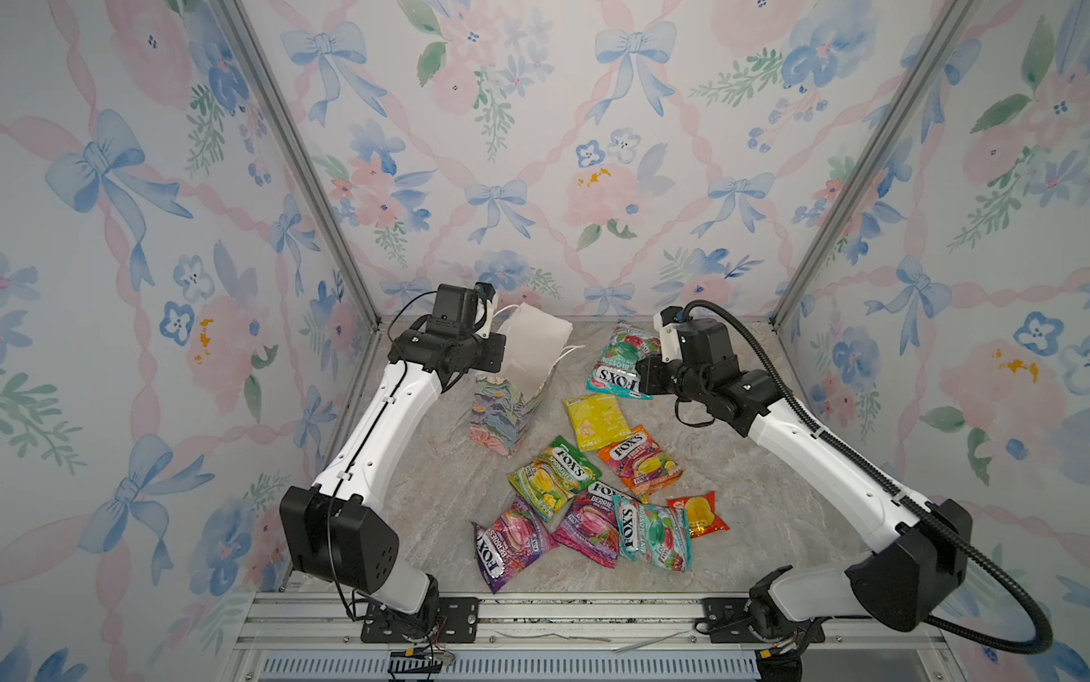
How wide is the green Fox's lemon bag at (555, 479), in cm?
11.0
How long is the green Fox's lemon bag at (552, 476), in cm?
17.3
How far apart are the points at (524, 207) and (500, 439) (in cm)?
54.5
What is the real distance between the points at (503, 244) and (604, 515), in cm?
69.4
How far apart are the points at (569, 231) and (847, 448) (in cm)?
77.1
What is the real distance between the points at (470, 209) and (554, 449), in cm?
59.8
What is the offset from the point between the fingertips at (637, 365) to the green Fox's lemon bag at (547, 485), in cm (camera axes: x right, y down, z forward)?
-17.2, 25.1, 7.9
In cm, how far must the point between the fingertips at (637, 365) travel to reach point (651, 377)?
10.8
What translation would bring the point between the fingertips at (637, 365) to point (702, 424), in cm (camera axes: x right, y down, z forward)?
7.5, 9.3, -13.3
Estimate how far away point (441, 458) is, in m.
0.957
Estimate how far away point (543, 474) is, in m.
0.897
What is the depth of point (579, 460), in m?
0.942
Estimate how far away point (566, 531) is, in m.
0.837
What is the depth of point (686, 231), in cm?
105.4
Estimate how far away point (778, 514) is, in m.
0.884
